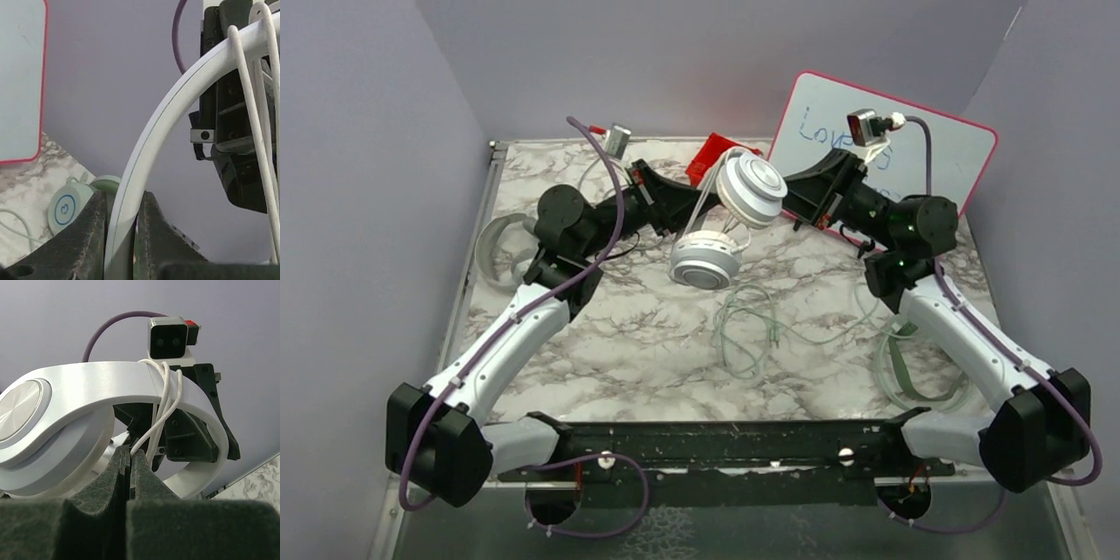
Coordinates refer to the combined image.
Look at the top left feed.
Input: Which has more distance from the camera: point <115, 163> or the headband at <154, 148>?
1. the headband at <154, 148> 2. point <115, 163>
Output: 2
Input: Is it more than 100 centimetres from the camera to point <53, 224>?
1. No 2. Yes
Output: 1
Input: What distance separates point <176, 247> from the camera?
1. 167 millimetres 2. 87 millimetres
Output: 2
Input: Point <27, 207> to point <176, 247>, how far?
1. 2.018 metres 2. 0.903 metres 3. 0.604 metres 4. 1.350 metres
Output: 3
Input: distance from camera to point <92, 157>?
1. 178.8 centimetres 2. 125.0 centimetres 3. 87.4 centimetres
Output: 3
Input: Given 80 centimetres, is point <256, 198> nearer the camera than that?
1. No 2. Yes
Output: 2
